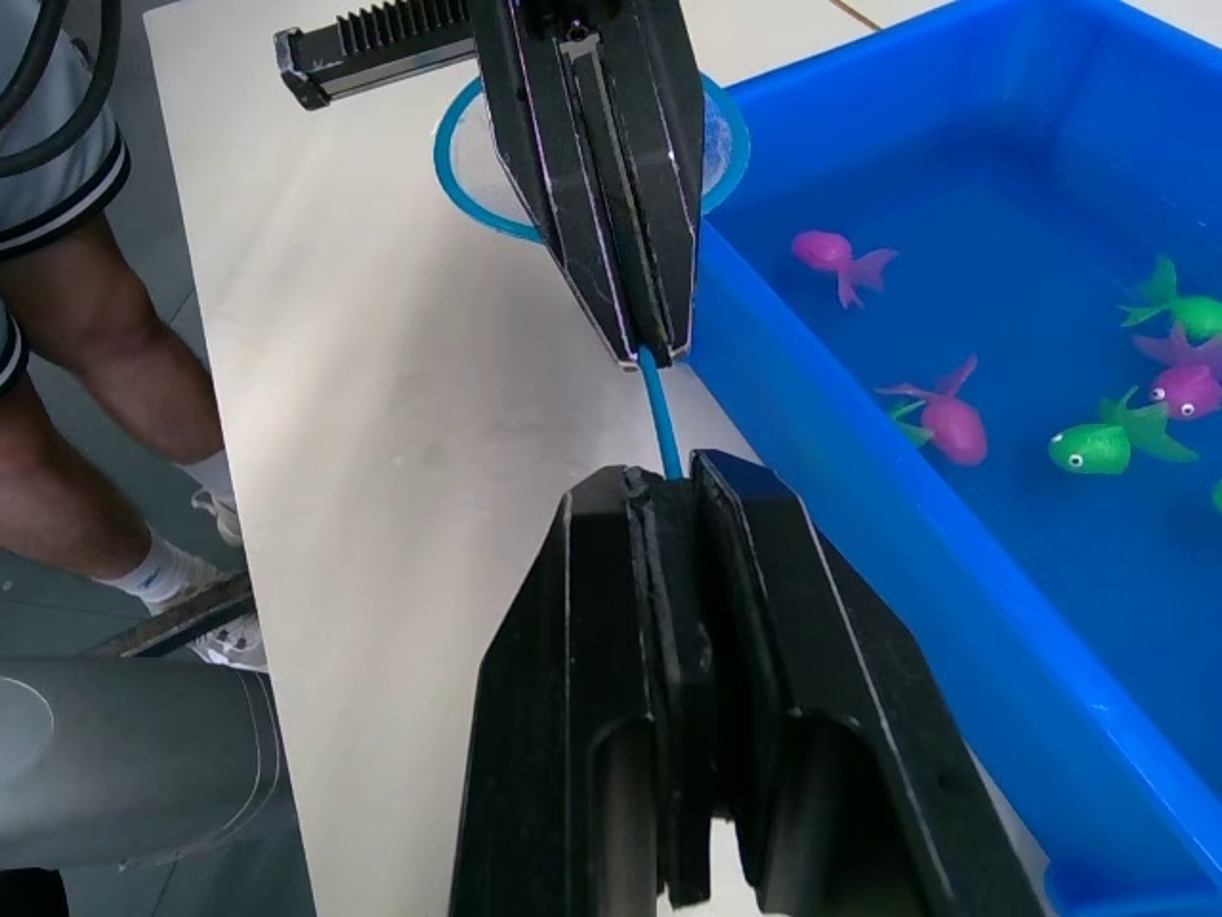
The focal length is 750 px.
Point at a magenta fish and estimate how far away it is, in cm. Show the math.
Position in the image: (825, 253)
Opposite edges: (796, 257), (882, 282)
Apparent size = sqrt((882 - 796)^2 + (282 - 257)^2) = 90 px
Physical size ≈ 3.4 cm
Depth = focal length * physical size / apparent size = 750 * 3.4 / 90 = 28.3 cm
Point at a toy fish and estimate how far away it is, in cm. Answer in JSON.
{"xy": [1190, 390], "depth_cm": 22.4}
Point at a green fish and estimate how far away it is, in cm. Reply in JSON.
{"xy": [1100, 447], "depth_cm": 21.1}
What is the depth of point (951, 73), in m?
0.282
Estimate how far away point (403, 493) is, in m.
0.279
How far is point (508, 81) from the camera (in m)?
0.116
